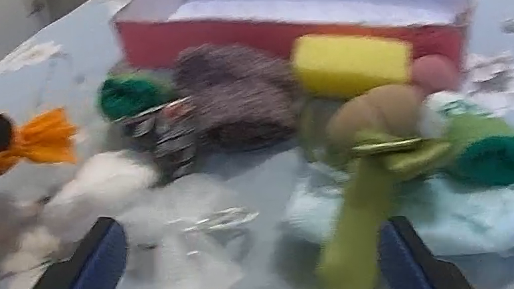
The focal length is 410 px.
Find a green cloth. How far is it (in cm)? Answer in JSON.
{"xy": [491, 151], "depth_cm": 17.1}
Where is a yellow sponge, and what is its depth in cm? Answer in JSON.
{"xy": [344, 68], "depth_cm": 22.9}
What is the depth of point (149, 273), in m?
0.190
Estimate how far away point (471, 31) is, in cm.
31.5
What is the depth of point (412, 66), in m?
0.245
